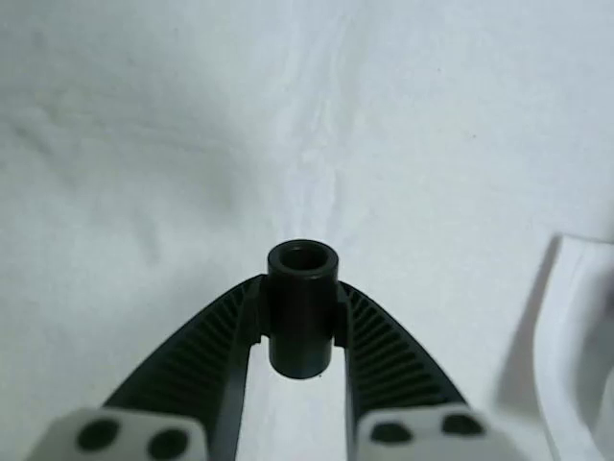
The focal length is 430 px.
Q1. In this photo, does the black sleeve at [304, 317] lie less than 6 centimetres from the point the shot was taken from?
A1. no

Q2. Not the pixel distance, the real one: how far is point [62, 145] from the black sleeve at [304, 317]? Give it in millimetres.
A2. About 113 millimetres.

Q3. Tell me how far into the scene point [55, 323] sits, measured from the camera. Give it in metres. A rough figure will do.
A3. Looks like 0.18 metres.

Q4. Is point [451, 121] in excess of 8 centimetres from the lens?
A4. yes

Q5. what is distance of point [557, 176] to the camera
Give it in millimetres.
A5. About 178 millimetres from the camera.

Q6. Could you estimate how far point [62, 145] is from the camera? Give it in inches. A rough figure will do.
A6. It's about 6 inches away.

